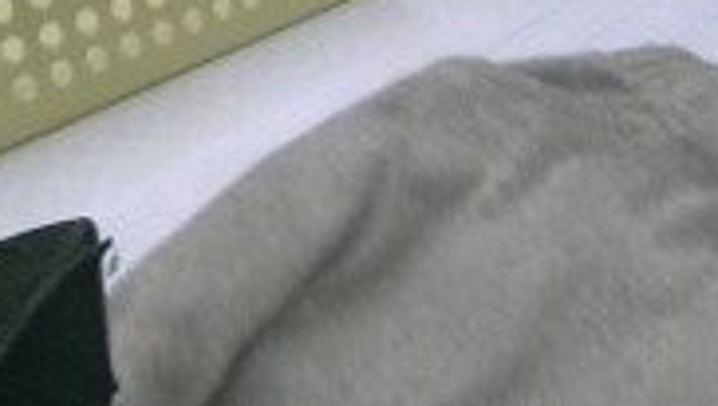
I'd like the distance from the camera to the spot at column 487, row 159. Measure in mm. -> 289 mm or so.
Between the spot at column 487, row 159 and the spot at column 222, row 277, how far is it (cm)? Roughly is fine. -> Looks like 10 cm.
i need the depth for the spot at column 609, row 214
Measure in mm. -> Somewhere near 274 mm.
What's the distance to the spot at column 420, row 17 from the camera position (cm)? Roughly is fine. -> 40 cm, roughly.
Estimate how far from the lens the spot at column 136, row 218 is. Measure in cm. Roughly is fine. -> I'd say 28 cm.
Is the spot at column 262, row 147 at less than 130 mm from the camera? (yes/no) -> No
